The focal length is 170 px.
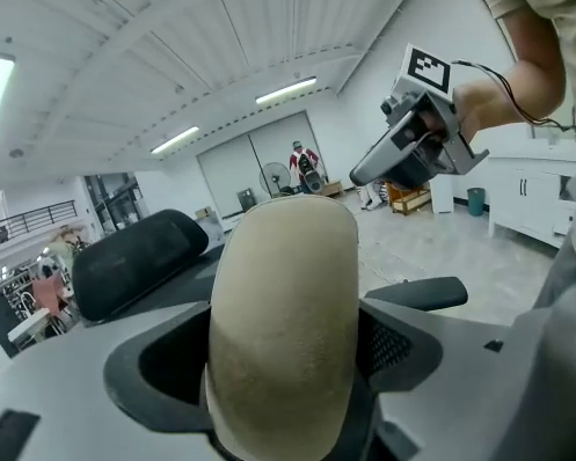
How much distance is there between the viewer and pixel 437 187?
1.79 metres

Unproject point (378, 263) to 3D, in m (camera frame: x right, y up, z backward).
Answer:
(0.883, -0.333, -1.619)

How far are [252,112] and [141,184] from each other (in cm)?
437.0

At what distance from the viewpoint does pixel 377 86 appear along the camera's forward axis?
2501 millimetres

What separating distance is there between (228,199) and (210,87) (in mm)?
3240

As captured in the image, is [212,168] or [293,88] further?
[212,168]

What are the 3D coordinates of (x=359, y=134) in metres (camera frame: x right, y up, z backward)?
(1.909, 2.461, -4.012)

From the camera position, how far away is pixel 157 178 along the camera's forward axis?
4.63 m

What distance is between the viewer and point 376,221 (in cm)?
243.6

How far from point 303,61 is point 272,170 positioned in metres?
2.59

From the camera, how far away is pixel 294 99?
3945mm

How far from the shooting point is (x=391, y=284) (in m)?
1.31

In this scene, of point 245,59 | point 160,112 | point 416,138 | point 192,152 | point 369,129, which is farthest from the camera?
point 192,152

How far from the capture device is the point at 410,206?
220.3 centimetres

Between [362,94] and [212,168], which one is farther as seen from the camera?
[212,168]

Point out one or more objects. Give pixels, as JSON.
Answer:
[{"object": "case", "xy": [284, 328]}]

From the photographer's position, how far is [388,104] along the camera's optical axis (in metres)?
0.18

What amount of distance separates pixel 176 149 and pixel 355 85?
16.799ft
